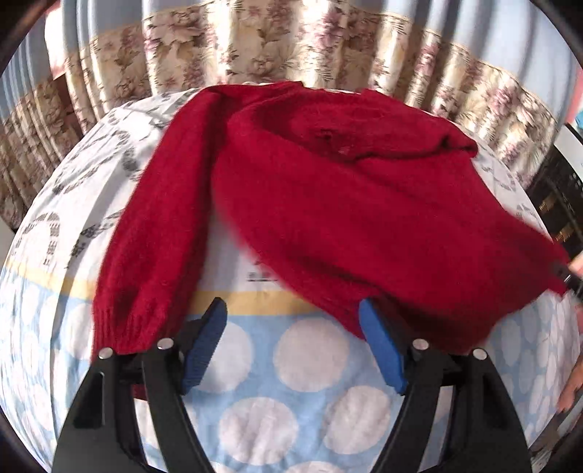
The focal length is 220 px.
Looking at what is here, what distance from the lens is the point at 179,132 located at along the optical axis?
222 millimetres

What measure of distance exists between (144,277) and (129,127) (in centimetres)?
33.6

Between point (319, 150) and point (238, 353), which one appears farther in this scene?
point (319, 150)

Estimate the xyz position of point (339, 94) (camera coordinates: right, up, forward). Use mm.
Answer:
(87, 269, 347)

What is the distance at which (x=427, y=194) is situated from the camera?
20.4 cm

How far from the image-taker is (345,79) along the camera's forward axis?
1.897 feet

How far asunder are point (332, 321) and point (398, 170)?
7.00 inches

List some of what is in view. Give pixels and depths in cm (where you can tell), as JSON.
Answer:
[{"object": "floral curtain", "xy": [255, 47]}, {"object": "collar", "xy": [333, 96], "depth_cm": 34.0}, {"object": "spotted bedsheet", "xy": [309, 349], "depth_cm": 13.0}]

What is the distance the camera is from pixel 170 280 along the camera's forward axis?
13.7cm

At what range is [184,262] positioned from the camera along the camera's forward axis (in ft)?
0.48

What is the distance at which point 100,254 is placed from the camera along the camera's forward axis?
152 millimetres

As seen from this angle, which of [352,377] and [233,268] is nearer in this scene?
[352,377]

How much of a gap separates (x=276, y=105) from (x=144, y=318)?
0.30 metres

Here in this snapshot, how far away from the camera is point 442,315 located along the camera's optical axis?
127mm

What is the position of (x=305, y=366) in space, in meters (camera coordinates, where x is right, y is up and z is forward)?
(0.008, -0.079, 0.123)

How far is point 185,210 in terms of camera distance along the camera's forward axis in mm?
167

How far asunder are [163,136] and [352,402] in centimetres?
32.6
